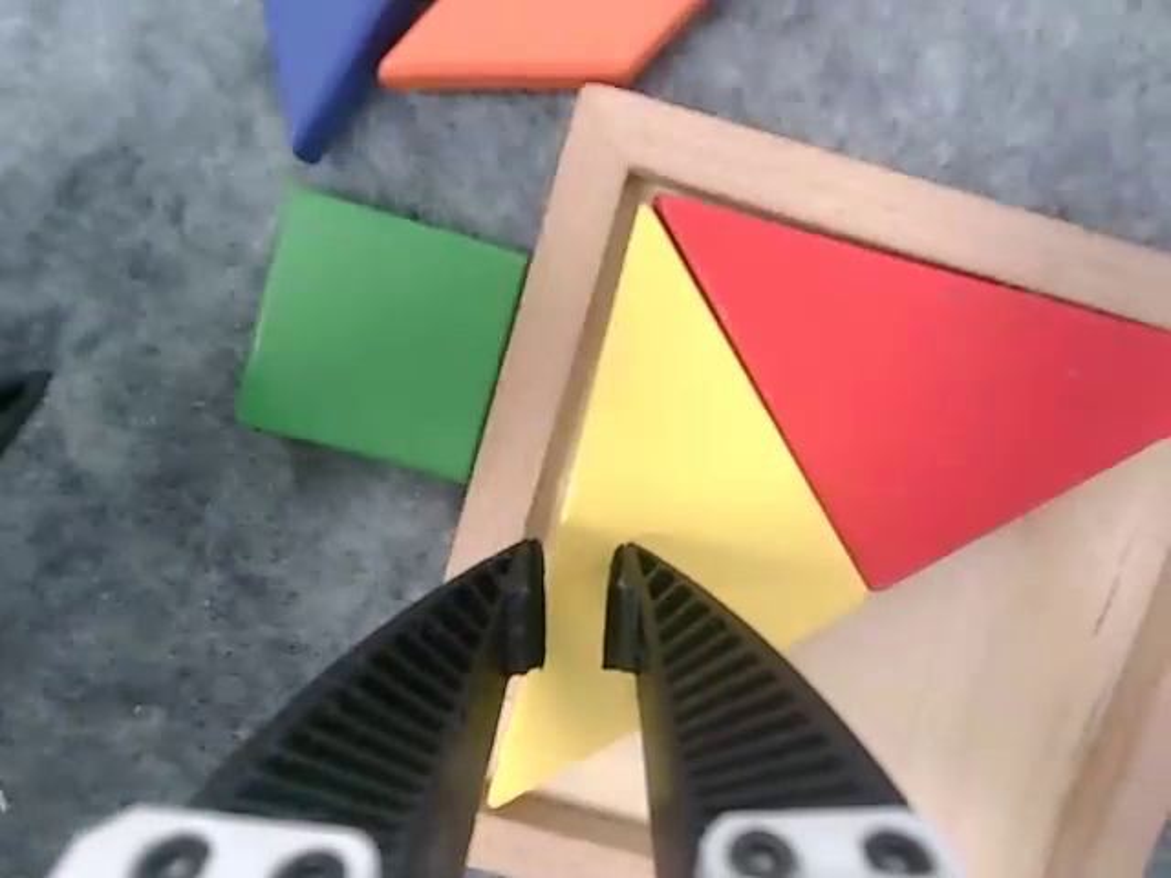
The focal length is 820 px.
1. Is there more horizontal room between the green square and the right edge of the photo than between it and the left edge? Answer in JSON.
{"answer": "yes"}
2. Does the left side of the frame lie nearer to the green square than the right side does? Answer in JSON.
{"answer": "yes"}
